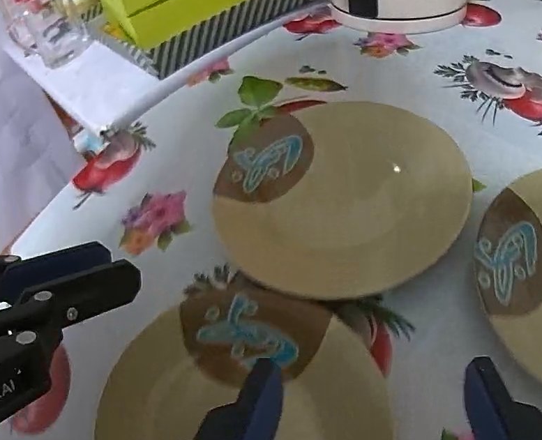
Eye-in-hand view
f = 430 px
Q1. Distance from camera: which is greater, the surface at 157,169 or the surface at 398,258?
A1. the surface at 157,169

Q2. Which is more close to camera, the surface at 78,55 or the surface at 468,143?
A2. the surface at 468,143

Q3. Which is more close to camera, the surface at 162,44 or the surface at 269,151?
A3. the surface at 269,151

